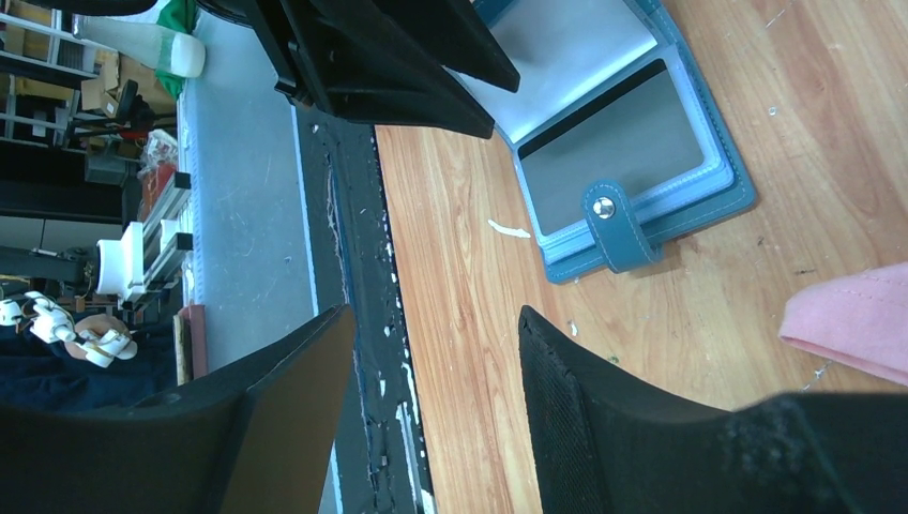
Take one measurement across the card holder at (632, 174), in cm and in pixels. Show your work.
Real size: about 9.8 cm
Opposite edges: (513, 154), (700, 72)
Apparent size = sqrt((700 - 513)^2 + (154 - 72)^2) = 204 px
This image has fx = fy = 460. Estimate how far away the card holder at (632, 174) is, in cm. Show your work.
Distance = focal length * real size / apparent size = 460 * 9.8 / 204 = 22.1 cm
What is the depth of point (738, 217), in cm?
18.8
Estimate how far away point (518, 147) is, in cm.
26.2
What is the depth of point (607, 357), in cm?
22.7
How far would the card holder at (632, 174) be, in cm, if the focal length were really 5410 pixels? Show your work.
Distance = focal length * real size / apparent size = 5410 * 9.8 / 204 = 259.9 cm
